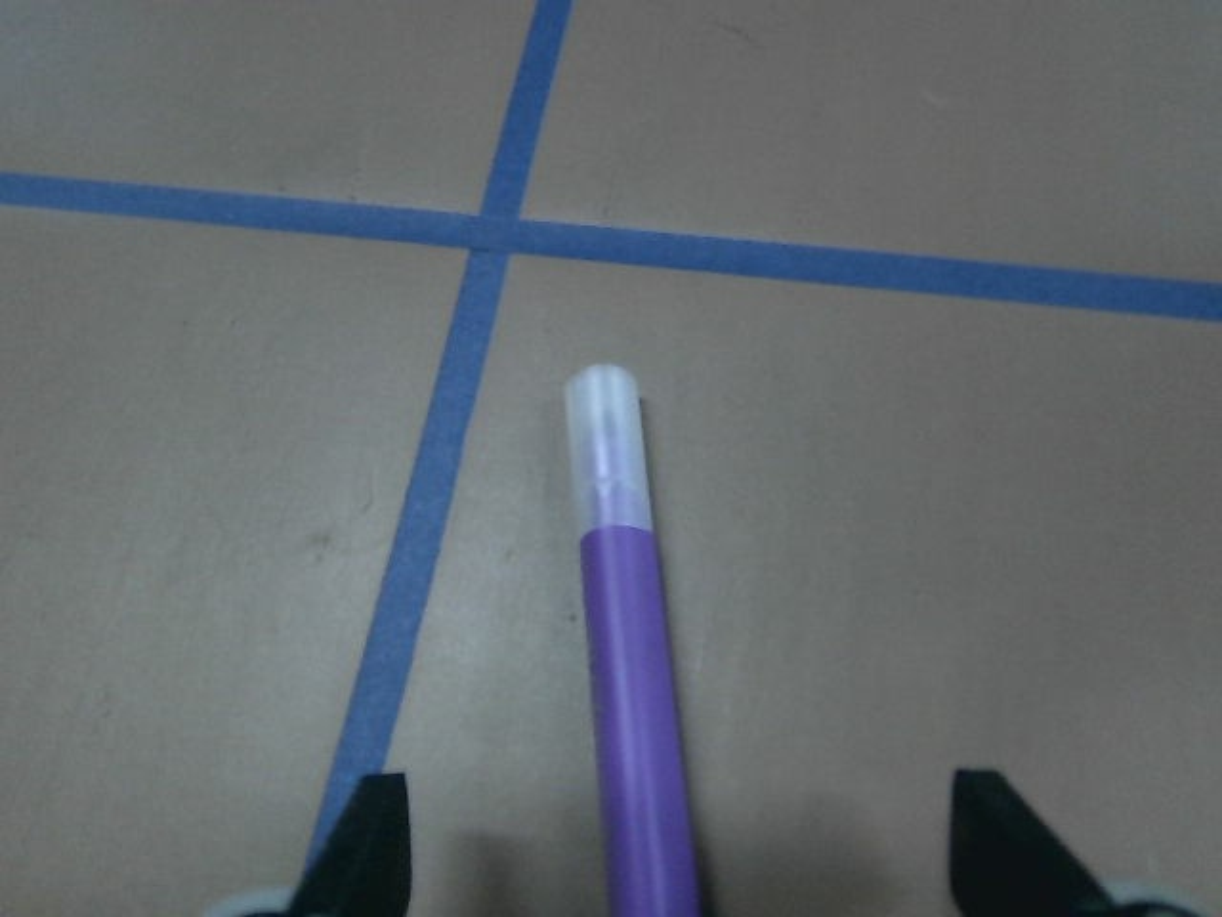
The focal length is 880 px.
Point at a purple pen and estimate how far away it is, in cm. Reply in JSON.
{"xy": [646, 822], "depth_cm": 15.4}
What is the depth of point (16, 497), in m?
0.199
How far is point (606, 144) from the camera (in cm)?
22.3
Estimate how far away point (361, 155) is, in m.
0.229
